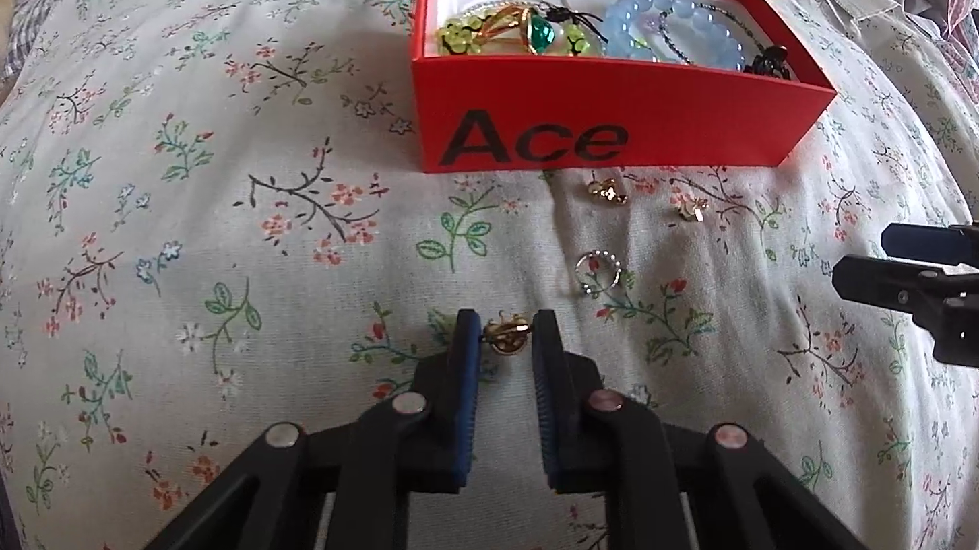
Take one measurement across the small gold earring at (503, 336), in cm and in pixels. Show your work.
Physical size ≈ 1.4 cm
Opposite edges: (492, 349), (523, 316)
Size in pixels = √((523 − 492)² + (349 − 316)²) = 45 px
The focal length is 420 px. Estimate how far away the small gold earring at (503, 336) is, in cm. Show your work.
Distance from the camera = focal length × physical size ÷ size in pixels = 420 × 1.4 ÷ 45 = 13.1 cm
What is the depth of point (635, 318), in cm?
13.9
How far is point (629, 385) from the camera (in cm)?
12.5
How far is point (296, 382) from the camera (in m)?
0.110
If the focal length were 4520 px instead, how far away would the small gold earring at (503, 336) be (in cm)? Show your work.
Distance from the camera = focal length × physical size ÷ size in pixels = 4520 × 1.4 ÷ 45 = 140.6 cm
